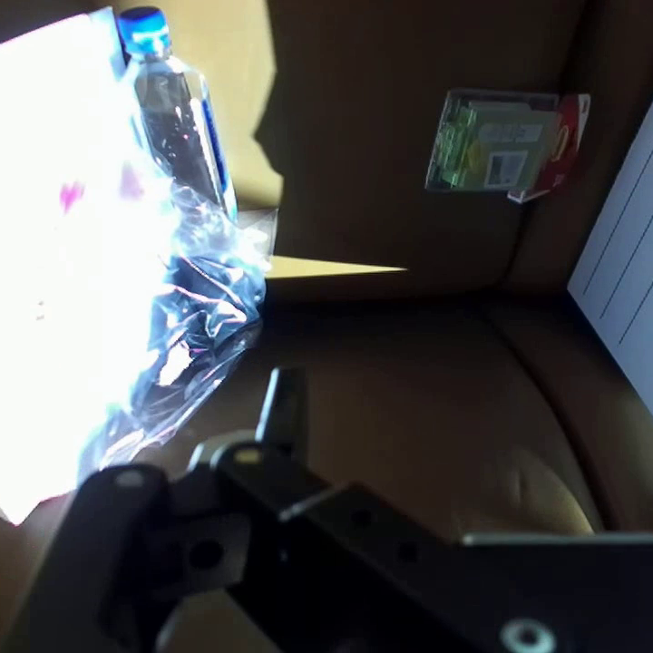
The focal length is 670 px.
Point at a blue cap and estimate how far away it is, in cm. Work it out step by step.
Location: (143, 28)
Edges: (121, 36), (168, 26)
Span in the image = √((168 − 121)² + (36 − 26)²) = 48 px
Actual span ≈ 3.1 cm
Depth = focal length × actual span ÷ span in the image = 670 × 3.1 ÷ 48 = 43.3 cm
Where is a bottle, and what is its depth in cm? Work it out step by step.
Location: (176, 134)
Edges: (134, 126), (210, 107)
Span in the image = √((210 − 134)² + (126 − 107)²) = 78 px
Actual span ≈ 5.3 cm
Depth = focal length × actual span ÷ span in the image = 670 × 5.3 ÷ 78 = 45.5 cm
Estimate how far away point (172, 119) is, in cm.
45.3
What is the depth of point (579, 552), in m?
0.095
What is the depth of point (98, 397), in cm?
46.6
